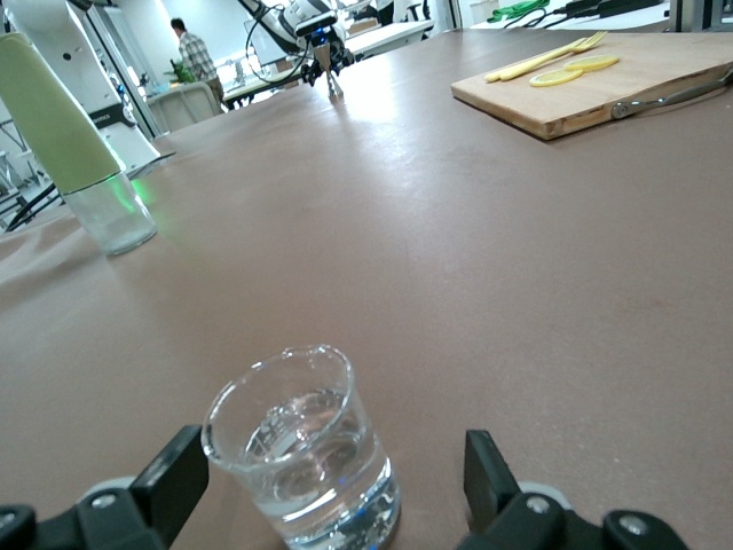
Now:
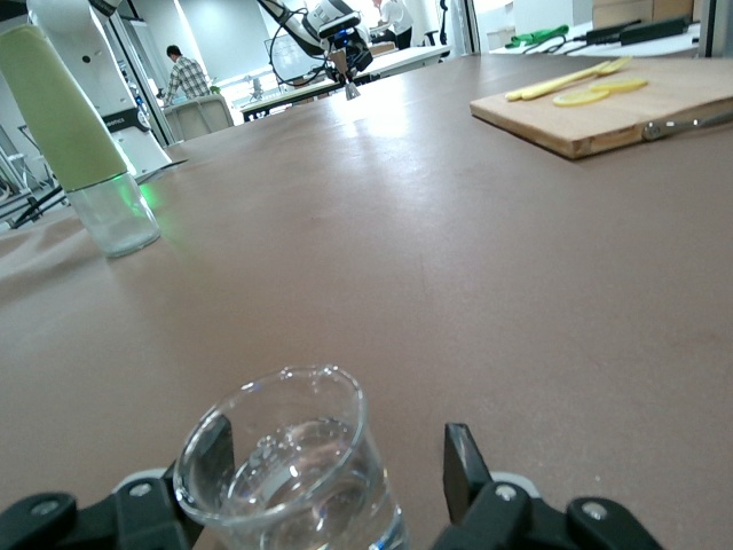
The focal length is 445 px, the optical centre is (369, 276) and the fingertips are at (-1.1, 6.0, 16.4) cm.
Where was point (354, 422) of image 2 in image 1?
[345, 390]
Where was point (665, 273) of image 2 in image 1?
[623, 247]
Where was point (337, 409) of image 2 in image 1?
[331, 381]
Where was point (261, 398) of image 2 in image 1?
[268, 375]
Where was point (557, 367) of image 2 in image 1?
[523, 336]
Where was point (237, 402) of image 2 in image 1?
[248, 379]
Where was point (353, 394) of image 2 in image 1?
[343, 367]
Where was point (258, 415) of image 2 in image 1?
[265, 390]
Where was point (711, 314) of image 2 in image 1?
[658, 283]
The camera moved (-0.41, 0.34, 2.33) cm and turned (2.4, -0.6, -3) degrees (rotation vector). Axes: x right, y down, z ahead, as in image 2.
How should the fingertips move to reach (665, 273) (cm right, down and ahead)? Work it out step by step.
In image 1: (623, 247)
Lens distortion: small
Without the rotation = (623, 247) rotated by (-2.4, 0.6, 3) degrees = (630, 279)
Parallax in x = 630 - 665 = -35 px
Pixels from centre = 630 - 369 = 261 px
Depth = (focal length * move right - pixels from centre * move ahead) / parallax = (445 * (-0.41) - 261 * 2.33) / (-35) = (-182.45 - 608.13) / (-35) = -790.58 / (-35) = 22.6 cm
Right of the camera ≈ 15.3 cm
Down from the camera ≈ -0.2 cm
Offset = (right, down, depth) - fingertips = (15.3, -0.2, 22.6) - (-1.1, 6.0, 16.4) = (16.4, -6.2, 6.2) cm
If I closed now, would that point be between the fingertips? no
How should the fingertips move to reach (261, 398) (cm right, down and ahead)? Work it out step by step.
In image 1: (268, 375)
Lens distortion: small
Without the rotation = (268, 375) rotated by (-2.4, 0.6, 3) degrees = (266, 389)
Parallax in y = 389 - 398 = -9 px, too small to triangulate
Depth ≈ 15.5 cm
Right of the camera = (x - centre x) * depth / focal length = (261 - 369) * 15.5 / 445 = -3.8 cm
Down from the camera = (y - centre y) * depth / focal length = (398 - 276) * 15.5 / 445 = 4.2 cm
Offset = (right, down, depth) - fingertips = (-3.8, 4.2, 15.5) - (-1.1, 6.0, 16.4) = (-2.7, -1.8, -0.9) cm
If I closed now, would that point be between the fingertips? no
